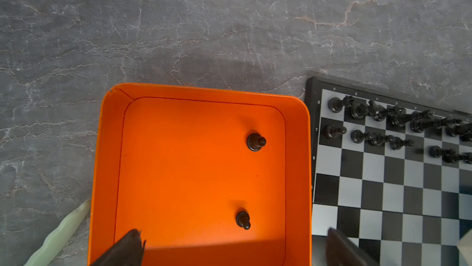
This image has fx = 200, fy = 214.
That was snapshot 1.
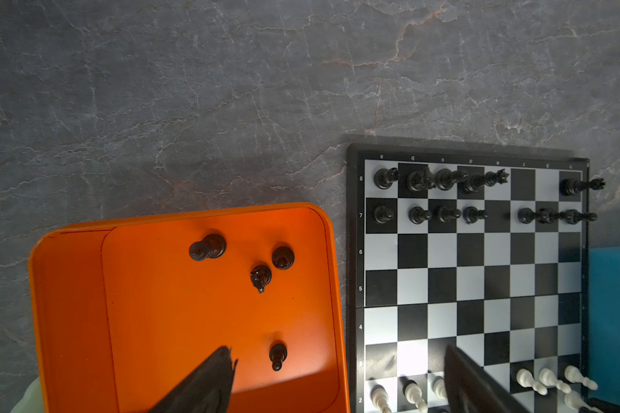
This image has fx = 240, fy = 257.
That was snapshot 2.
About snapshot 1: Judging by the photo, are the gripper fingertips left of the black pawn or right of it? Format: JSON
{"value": "left"}
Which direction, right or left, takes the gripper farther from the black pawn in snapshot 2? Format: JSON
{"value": "left"}
